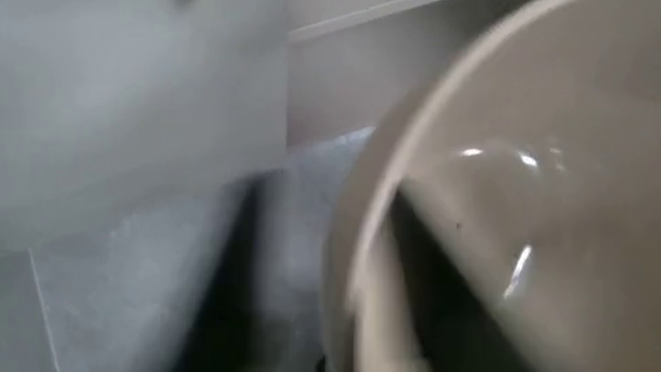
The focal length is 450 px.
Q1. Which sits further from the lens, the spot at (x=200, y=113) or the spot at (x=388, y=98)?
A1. spot at (x=388, y=98)

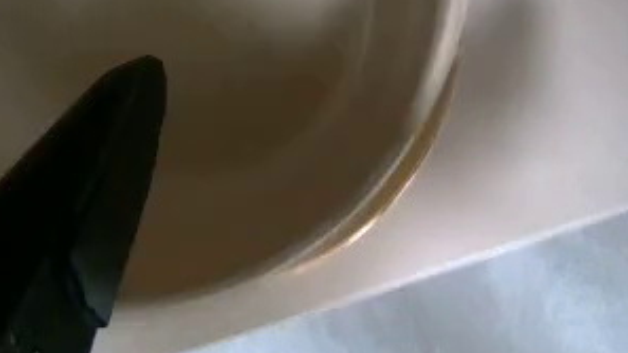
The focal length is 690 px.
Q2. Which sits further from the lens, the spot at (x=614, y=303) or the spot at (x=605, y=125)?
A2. spot at (x=614, y=303)

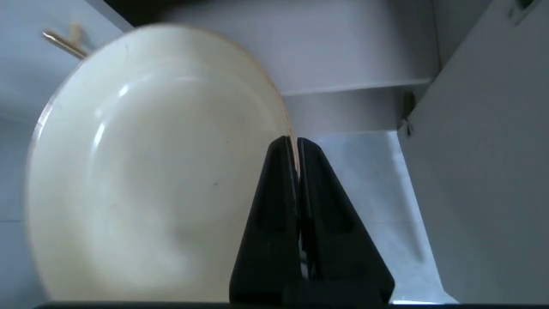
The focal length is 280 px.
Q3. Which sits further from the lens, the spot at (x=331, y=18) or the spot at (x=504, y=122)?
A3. spot at (x=331, y=18)

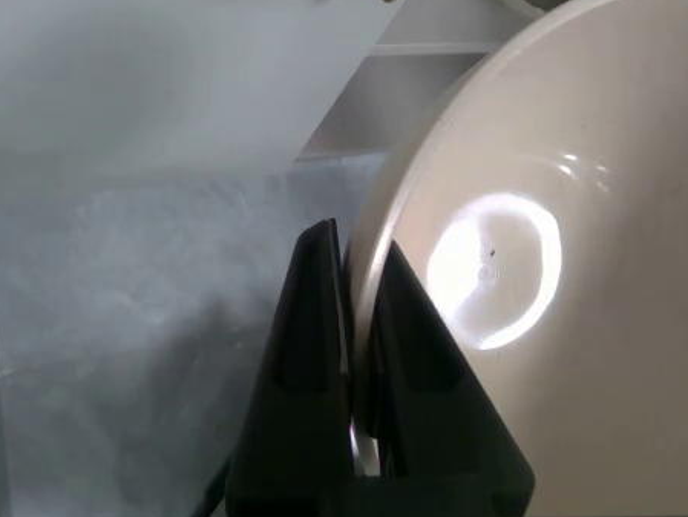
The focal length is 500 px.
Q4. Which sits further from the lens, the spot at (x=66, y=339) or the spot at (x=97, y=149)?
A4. spot at (x=66, y=339)

